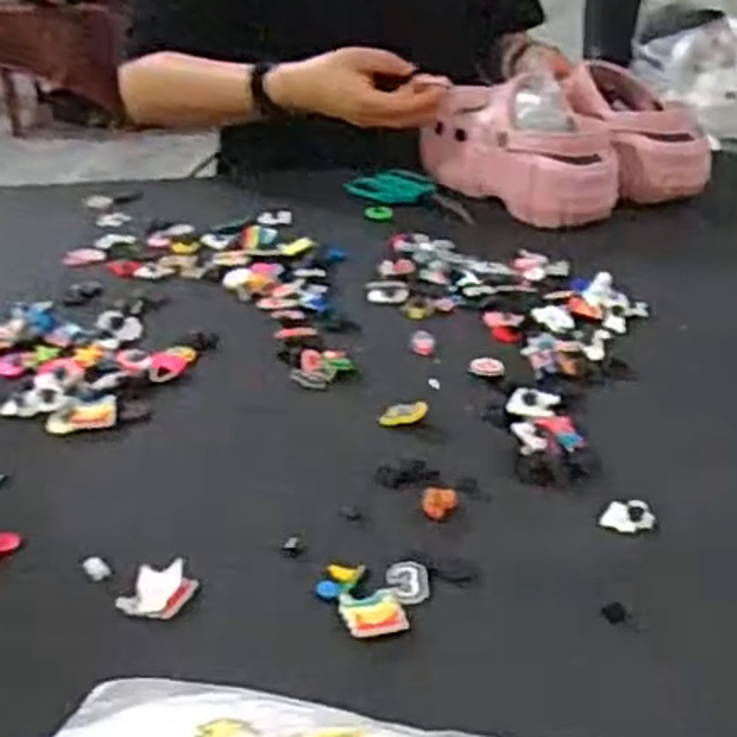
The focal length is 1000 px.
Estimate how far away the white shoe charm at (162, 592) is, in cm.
52.1
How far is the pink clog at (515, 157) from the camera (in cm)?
99.3
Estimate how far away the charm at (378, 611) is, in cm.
51.1
